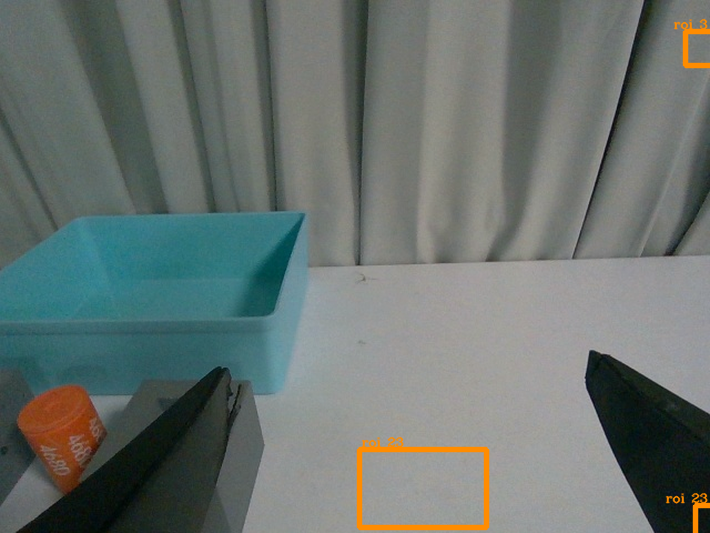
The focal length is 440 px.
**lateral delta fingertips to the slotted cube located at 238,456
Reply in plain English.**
About 95mm left.

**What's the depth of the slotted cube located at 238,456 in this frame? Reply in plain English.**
Estimated at 328mm.

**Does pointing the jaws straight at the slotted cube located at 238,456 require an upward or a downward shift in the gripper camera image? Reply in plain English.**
Down from the camera's view.

